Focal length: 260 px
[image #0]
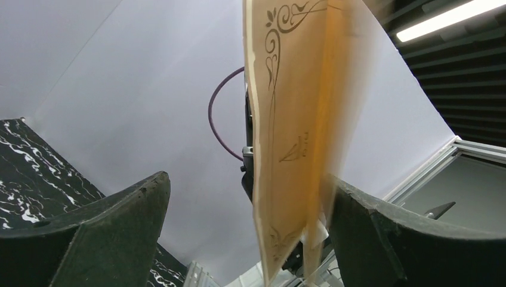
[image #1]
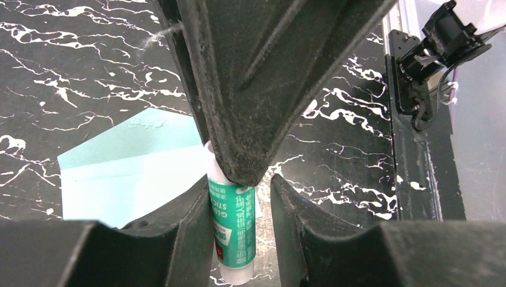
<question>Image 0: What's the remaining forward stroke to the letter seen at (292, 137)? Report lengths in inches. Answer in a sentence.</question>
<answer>Counting only the direction the gripper points, the letter seen at (292, 137) is ahead of the jaw tips by 0.3 inches.</answer>
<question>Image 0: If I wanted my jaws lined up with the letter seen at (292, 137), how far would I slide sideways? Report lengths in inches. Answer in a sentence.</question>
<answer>The arm's lateral step to align the jaws with the letter seen at (292, 137) is 1.0 inches to the right.</answer>
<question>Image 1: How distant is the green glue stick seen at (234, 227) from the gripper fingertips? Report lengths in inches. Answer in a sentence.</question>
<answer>Measured from the fingertips, the green glue stick seen at (234, 227) is 1.7 inches away.</answer>
